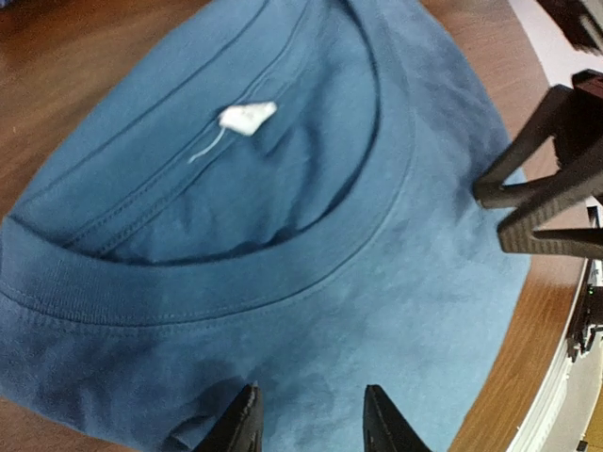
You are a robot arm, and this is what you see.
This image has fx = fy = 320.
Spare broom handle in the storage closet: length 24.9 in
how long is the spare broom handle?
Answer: The spare broom handle is 24.9 in long.
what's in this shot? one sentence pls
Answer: A wrist camera view of a piece of fabric with stitched edges spread on a brown wood-look surface, with dark gripper fingers at the edges of the frame.
Tell me whether the jaws would still fall short of the white tag at (248,117) once pushed 3 centimeters along their axis.
Answer: Yes
aligned with the cloth at (311,419) within 4.9 centimeters?
Answer: Yes
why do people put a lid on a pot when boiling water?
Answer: A lid traps heat and steam, so the water boils sooner.
What translation, sideways and vertical only, points the jaws at the white tag at (248,117) (cm)? Answer in a sentence.
Answer: I'd say 2.3 centimeters left and 8.1 centimeters up.
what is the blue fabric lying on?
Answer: a brown wood-look surface
